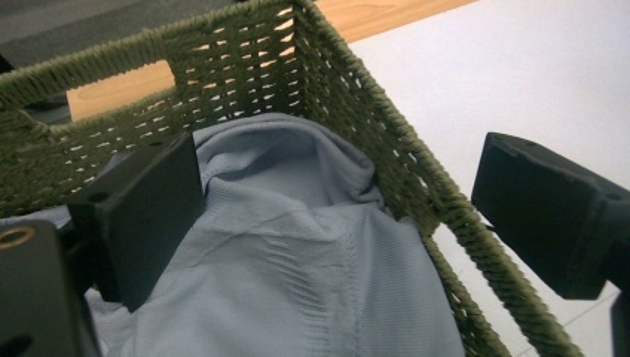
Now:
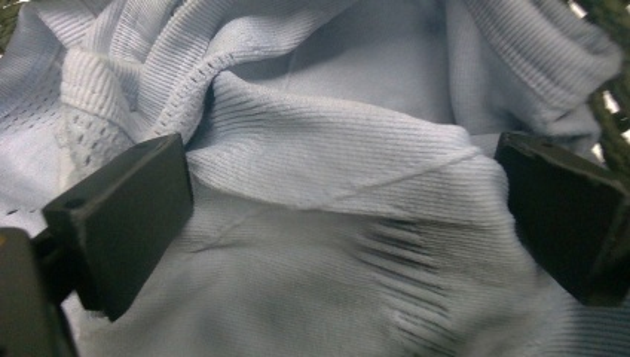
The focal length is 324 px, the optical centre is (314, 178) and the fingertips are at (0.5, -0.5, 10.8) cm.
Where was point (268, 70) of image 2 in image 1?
[235, 176]
